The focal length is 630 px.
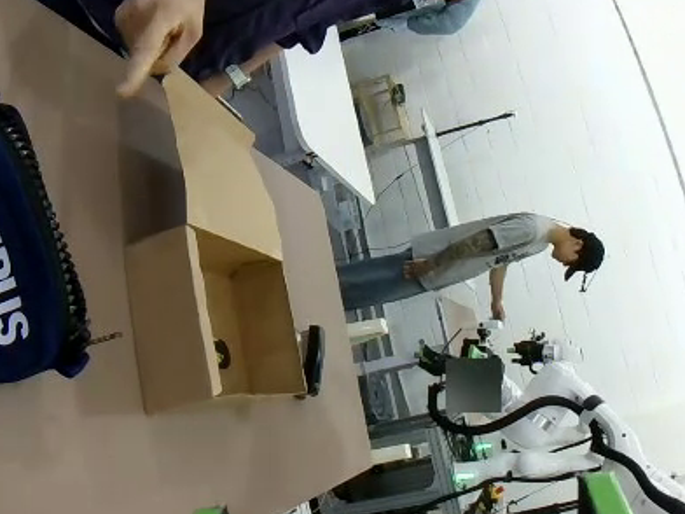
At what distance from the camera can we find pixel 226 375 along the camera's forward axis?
801 mm

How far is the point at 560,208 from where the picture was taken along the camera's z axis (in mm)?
4174

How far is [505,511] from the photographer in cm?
292.8

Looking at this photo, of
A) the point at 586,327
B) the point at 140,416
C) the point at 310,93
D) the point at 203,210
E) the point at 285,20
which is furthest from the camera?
the point at 586,327

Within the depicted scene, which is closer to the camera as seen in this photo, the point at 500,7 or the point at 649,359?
the point at 649,359

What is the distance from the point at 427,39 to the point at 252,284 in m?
4.327

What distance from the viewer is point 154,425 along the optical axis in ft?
2.063

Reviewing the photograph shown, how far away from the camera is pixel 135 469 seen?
1.886 ft

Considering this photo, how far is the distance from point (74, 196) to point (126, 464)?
0.268 meters

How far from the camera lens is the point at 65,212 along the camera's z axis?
58.1cm

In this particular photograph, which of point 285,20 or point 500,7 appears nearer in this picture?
point 285,20

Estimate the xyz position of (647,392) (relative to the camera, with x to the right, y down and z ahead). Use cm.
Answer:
(199.8, 86.3, 376.0)

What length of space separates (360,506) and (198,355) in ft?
7.178

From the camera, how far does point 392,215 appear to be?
4.367 m

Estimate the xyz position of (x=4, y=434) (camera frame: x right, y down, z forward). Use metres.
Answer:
(-0.268, 0.131, 0.435)

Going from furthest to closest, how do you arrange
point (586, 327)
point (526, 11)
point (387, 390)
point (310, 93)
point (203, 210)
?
point (526, 11), point (586, 327), point (387, 390), point (310, 93), point (203, 210)

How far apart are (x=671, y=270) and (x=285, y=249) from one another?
3.535 metres

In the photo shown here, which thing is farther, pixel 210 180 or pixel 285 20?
pixel 285 20

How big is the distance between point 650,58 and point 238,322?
428.0 centimetres

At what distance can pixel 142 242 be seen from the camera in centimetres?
65.7

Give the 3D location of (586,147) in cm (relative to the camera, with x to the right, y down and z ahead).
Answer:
(168.2, -79.1, 416.9)

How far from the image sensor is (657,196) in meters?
3.923

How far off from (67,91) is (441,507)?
2.298 metres
